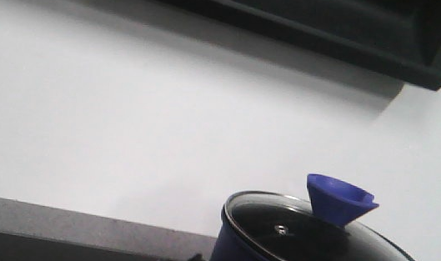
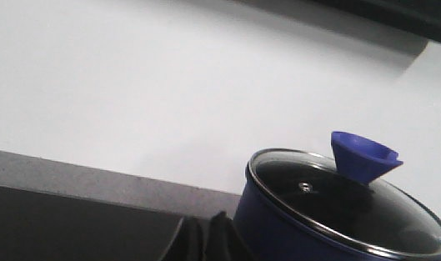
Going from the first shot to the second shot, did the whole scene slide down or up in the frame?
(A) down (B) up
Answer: B
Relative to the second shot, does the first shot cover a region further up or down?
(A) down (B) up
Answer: B
